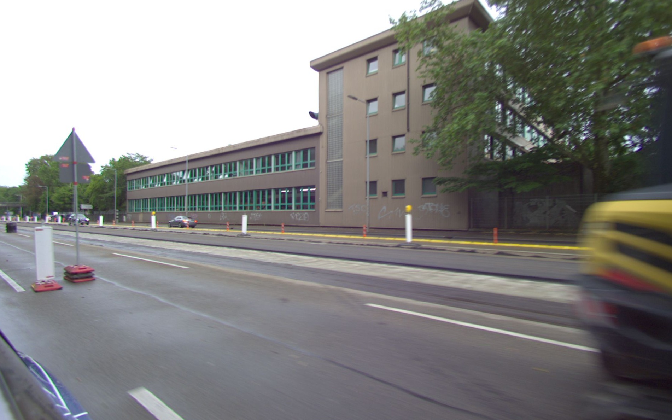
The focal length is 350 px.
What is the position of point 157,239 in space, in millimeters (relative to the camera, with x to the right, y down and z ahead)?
(-10975, 1770, 21624)

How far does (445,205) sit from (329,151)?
13430 mm

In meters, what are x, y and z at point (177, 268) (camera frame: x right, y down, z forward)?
(-4.45, 1.59, 9.85)

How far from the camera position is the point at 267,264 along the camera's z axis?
10553 millimetres

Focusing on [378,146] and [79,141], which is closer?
[79,141]

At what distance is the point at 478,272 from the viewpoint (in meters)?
8.42

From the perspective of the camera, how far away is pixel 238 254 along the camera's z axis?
13.4 metres

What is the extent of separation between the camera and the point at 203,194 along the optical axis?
51385 mm

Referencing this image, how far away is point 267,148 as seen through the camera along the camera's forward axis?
4155 centimetres

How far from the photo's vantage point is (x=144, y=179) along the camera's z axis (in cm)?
6602

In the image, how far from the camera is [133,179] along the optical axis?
228ft

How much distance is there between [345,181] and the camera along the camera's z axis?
33.6 meters

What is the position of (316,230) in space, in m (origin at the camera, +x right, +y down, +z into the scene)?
(-1.87, 1.95, 34.19)

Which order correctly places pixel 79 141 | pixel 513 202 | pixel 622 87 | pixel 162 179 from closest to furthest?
pixel 622 87
pixel 79 141
pixel 513 202
pixel 162 179

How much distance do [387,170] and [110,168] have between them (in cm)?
7232

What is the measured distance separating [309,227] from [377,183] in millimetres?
9372

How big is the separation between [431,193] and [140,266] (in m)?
22.4

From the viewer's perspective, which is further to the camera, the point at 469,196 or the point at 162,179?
the point at 162,179

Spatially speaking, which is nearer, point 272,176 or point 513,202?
point 513,202

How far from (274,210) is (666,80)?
39386 millimetres

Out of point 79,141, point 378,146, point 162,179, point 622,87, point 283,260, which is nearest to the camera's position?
point 622,87

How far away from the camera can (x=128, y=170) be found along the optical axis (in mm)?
78445

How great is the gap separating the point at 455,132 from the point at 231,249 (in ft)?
51.4
